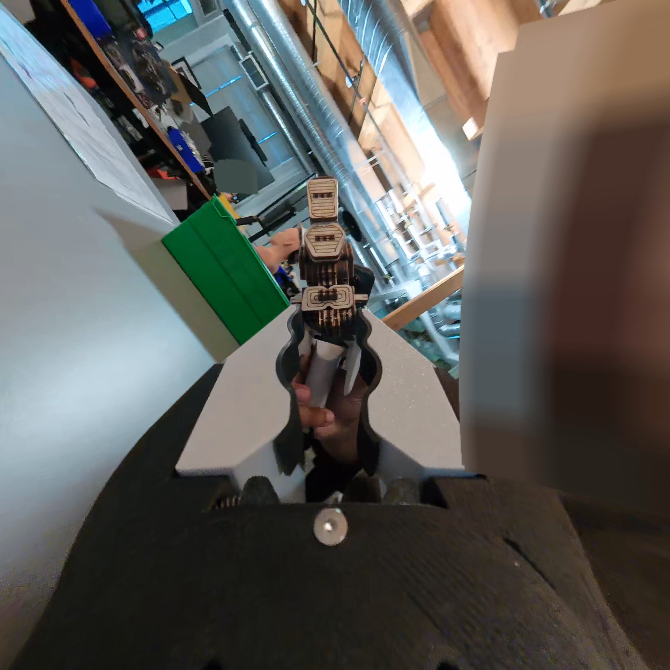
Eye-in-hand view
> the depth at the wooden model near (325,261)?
about 13.1 centimetres
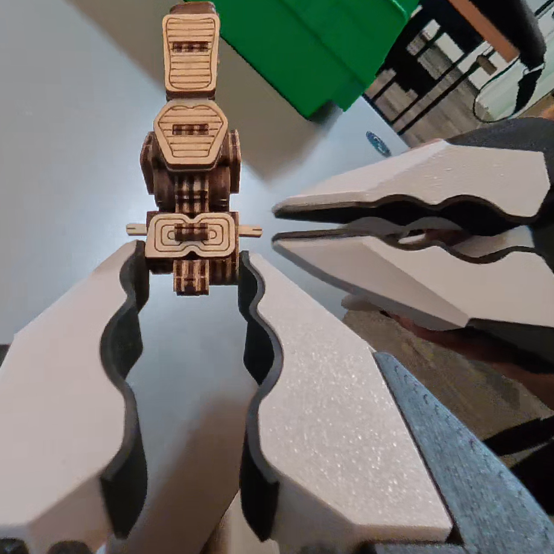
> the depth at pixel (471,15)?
about 145.7 centimetres
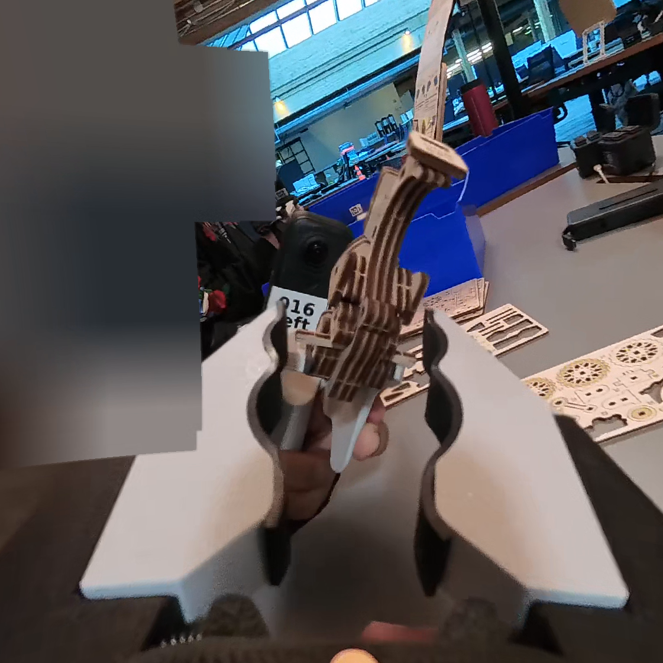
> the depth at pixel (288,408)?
about 24.9 centimetres
